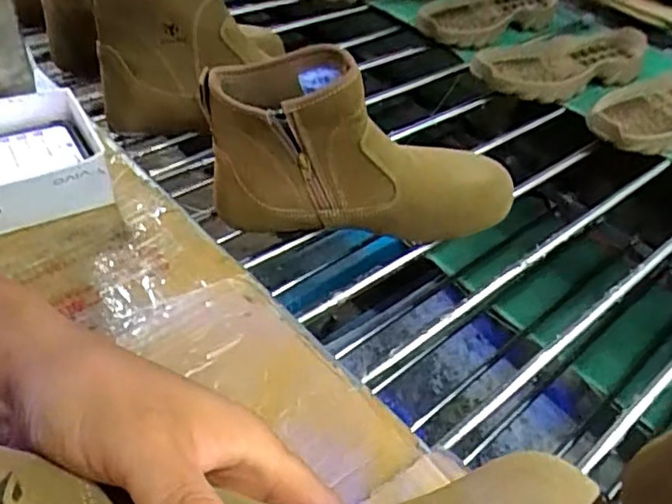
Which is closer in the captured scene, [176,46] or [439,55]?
[176,46]

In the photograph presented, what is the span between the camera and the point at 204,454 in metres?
0.204

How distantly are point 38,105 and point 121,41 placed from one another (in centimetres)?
9.3

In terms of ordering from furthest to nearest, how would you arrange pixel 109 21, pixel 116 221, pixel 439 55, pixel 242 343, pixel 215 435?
pixel 439 55
pixel 109 21
pixel 116 221
pixel 242 343
pixel 215 435

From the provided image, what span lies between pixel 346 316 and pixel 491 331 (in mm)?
322

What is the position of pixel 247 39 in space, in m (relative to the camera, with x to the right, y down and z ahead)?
(-0.092, -0.222, 0.636)

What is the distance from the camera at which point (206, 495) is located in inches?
6.94

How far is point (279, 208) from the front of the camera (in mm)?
487

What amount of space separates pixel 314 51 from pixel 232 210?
0.143 metres

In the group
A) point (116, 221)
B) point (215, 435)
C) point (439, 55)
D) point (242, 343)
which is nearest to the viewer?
point (215, 435)

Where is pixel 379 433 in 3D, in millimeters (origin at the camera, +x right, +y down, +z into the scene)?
(25, 106, 356)

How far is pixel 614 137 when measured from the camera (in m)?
0.678

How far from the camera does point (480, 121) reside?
78.3 centimetres

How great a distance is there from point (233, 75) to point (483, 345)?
0.765 metres

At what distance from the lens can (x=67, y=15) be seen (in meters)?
0.632

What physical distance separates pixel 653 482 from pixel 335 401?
0.630 feet

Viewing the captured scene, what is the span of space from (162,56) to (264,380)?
329 millimetres

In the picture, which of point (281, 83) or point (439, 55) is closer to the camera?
point (281, 83)

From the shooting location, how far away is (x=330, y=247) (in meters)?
0.960

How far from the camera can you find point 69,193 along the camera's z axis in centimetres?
45.1

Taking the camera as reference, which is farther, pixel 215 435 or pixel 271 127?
pixel 271 127

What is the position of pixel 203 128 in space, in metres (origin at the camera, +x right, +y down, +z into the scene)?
(-0.132, -0.123, 0.606)

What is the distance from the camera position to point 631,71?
82.5cm
